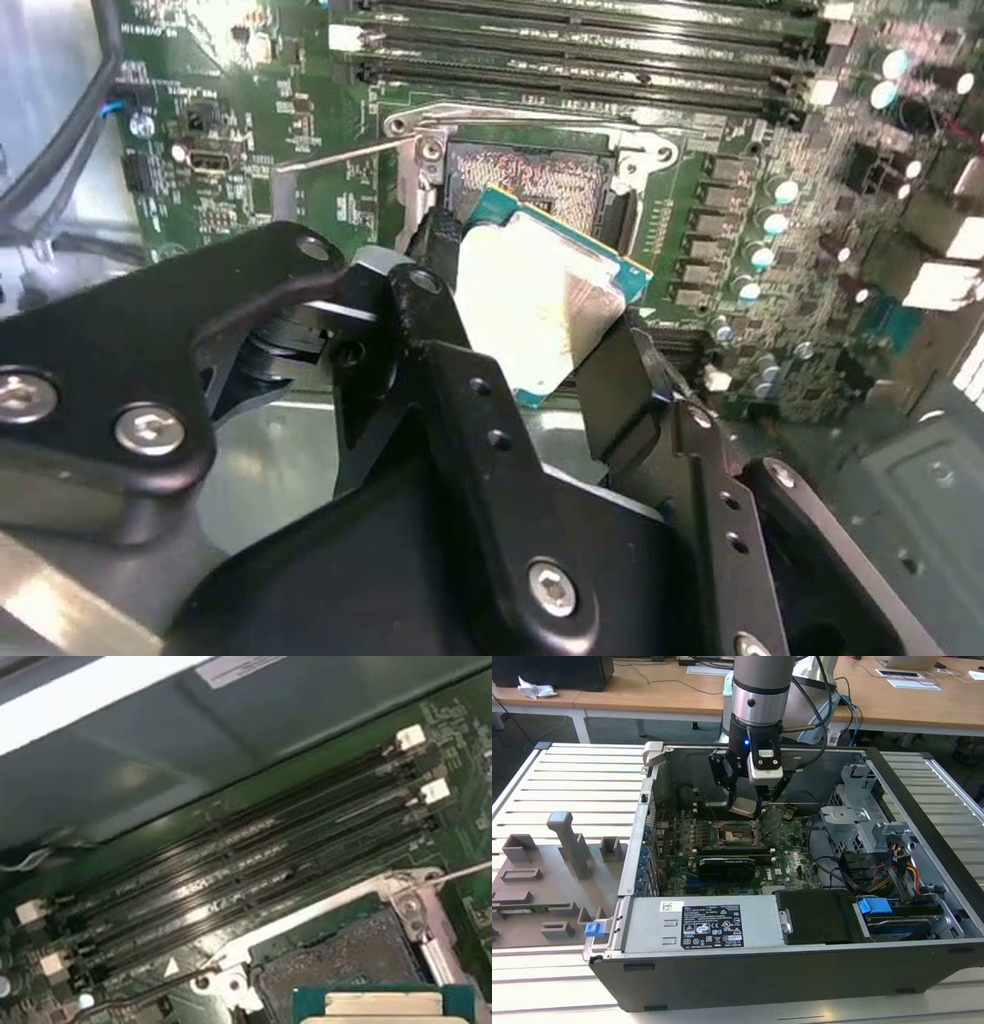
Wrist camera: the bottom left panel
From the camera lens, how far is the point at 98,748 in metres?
0.150

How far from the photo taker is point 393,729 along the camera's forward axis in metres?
0.231

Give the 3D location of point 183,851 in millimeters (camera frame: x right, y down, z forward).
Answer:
(-22, 5, 243)

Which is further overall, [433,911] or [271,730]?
[433,911]

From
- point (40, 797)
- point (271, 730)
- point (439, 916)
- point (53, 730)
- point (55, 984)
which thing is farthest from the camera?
point (55, 984)

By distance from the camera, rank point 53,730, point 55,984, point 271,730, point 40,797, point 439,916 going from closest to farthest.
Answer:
1. point 53,730
2. point 40,797
3. point 271,730
4. point 439,916
5. point 55,984

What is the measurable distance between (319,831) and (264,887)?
1.14 inches

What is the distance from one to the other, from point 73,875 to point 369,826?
0.370 ft

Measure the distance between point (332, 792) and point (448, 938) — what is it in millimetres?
67

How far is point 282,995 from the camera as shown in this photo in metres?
0.234

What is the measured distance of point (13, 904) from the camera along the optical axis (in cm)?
25.6

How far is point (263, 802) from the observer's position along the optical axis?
0.238m

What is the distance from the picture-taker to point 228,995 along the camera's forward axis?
23.6 cm

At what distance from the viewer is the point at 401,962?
0.744 ft

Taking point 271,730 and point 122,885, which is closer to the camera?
point 271,730

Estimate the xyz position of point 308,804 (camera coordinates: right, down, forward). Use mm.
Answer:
(23, -13, 235)

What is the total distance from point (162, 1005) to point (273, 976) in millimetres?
43

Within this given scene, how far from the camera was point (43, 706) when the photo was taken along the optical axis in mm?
95

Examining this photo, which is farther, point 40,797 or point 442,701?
point 442,701

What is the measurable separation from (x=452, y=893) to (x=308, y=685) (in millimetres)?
105

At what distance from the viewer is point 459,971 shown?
0.214 meters

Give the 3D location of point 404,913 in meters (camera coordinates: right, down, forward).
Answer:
(0.057, 0.026, 0.223)

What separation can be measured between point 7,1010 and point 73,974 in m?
0.038
